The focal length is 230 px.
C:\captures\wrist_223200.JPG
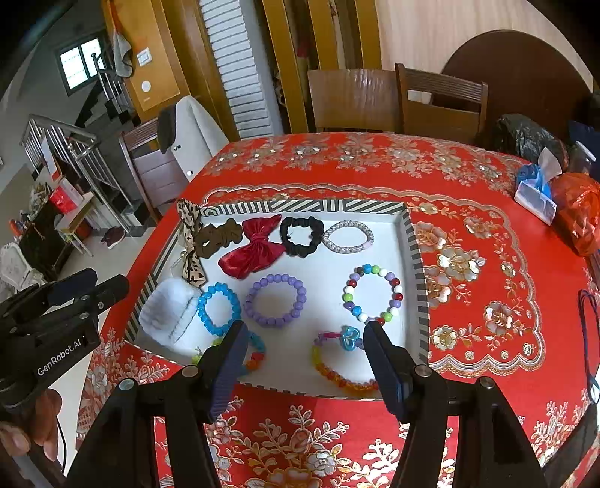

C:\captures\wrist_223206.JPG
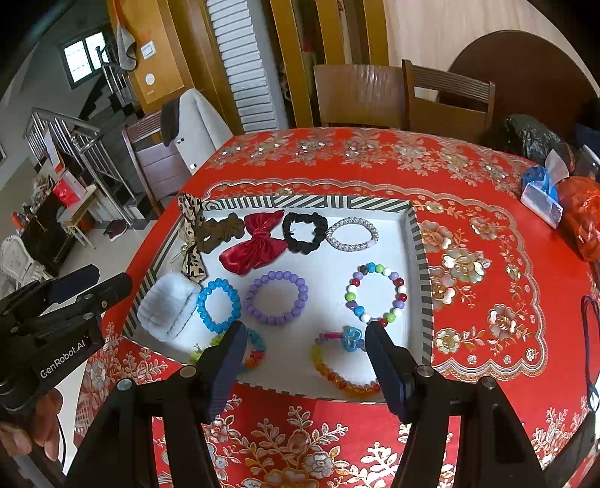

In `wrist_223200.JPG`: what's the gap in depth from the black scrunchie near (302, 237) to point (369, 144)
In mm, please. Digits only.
145
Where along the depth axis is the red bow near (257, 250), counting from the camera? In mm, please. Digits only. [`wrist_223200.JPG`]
276
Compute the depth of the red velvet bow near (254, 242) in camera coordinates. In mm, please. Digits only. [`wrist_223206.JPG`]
273
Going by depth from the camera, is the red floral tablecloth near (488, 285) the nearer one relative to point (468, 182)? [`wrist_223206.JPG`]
yes
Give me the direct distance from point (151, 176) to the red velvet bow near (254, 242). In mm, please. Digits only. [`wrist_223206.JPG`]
885
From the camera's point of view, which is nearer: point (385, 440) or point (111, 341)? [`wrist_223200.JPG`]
point (385, 440)
